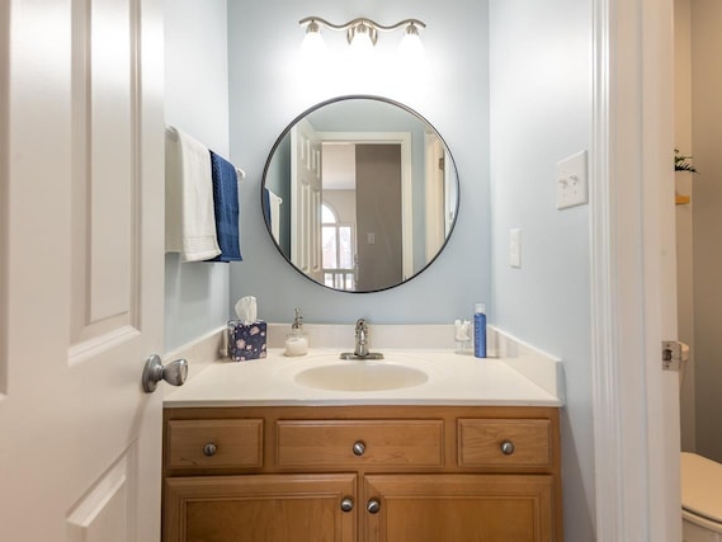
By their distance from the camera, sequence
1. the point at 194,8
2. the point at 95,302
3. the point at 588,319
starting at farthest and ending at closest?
1. the point at 194,8
2. the point at 588,319
3. the point at 95,302

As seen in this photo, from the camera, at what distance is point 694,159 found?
187 cm

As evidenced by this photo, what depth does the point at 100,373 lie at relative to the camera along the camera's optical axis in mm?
542

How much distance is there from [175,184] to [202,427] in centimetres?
64

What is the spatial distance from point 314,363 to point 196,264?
0.51 metres

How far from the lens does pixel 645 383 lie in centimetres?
78

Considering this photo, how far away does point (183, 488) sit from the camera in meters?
0.99

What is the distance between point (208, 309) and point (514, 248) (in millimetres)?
1046

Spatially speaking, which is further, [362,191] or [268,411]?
[362,191]

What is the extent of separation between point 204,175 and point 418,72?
0.94 m

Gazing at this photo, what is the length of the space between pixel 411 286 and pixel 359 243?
0.89ft

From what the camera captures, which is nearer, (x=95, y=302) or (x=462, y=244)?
(x=95, y=302)

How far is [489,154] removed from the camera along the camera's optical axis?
156 centimetres

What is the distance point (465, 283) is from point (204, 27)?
1306 millimetres

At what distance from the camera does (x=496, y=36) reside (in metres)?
1.48

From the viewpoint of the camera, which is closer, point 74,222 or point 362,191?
point 74,222

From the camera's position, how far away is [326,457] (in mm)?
1005

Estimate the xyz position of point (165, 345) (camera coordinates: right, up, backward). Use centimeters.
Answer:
(-53, -20, -106)

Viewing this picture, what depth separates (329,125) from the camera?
1565mm

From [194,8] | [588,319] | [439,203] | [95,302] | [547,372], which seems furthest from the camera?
[439,203]

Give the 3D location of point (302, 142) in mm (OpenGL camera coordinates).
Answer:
(-232, 511, -1571)

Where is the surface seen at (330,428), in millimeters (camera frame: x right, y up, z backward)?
(-78, -403, -1010)

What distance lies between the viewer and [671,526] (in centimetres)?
77
